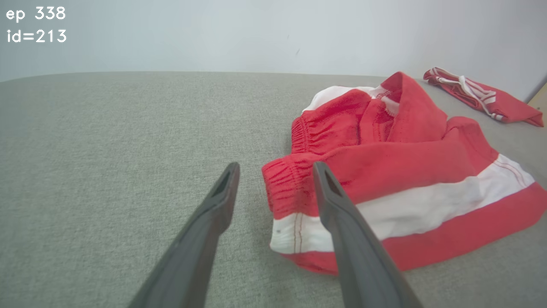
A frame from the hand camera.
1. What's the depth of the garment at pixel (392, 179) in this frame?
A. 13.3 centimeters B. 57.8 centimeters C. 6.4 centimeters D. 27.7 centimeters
A
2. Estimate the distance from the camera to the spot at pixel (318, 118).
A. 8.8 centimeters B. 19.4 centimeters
B
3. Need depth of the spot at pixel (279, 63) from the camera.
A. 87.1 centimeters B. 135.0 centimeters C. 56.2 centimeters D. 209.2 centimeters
C
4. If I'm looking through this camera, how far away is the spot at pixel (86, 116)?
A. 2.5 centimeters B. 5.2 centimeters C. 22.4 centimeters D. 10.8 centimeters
C
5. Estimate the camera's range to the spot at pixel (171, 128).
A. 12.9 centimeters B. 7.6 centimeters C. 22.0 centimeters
C
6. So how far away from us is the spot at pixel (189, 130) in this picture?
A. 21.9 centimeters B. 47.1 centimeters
A
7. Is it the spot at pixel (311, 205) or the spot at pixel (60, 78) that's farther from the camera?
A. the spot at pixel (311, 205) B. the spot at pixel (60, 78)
B
